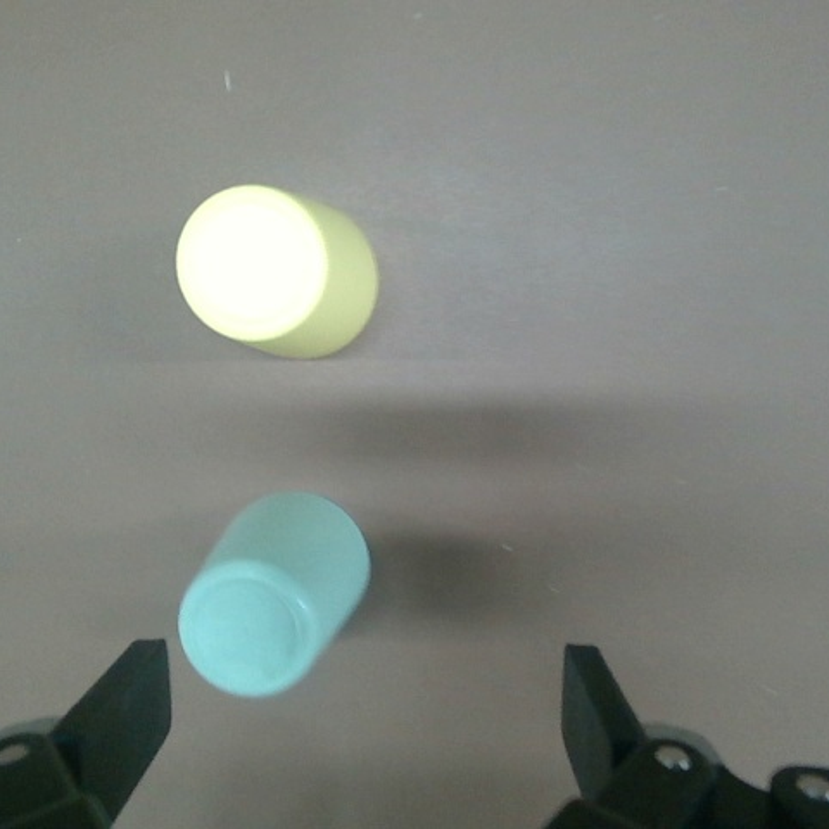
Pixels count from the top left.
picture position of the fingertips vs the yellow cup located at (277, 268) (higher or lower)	Lower.
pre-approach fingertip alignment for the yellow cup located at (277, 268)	0.039 metres left, then 0.104 metres up.
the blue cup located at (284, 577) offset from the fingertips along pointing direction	0.094 metres.
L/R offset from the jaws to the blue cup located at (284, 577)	0.040 metres left.
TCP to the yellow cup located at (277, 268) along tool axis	0.091 metres.
